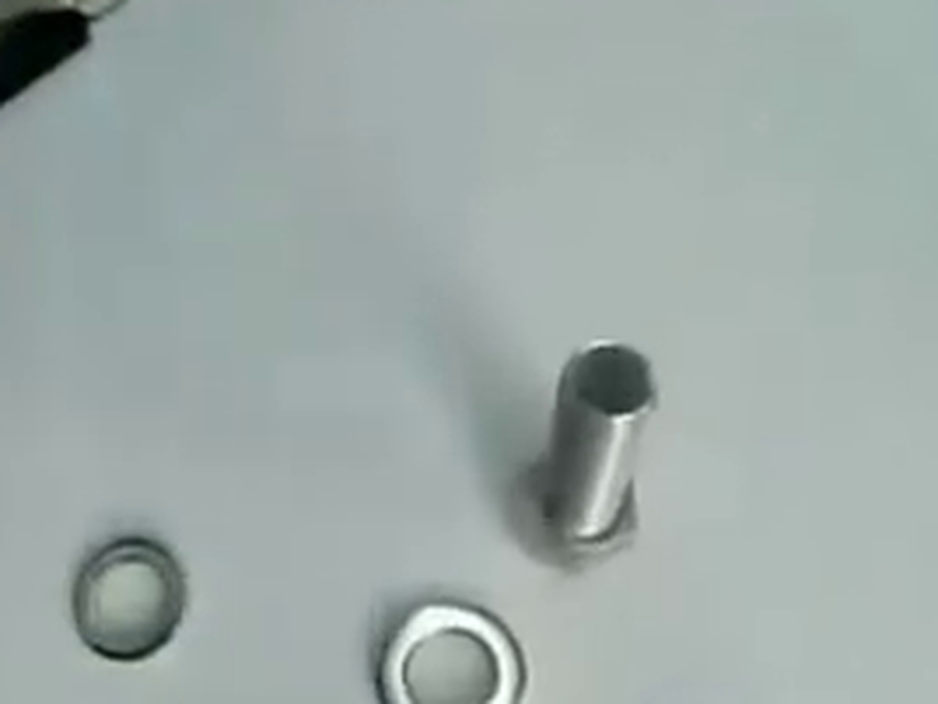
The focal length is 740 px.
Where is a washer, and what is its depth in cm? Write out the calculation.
Pixel: (428, 621)
Edges: (379, 675), (523, 675)
Span in the image = 523 - 379 = 144 px
Real span ≈ 3.5 cm
Distance = focal length · real span / span in the image = 740 · 3.5 / 144 = 18.0 cm
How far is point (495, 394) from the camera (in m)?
0.209
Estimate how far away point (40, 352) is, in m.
0.240
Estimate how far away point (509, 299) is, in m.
0.226
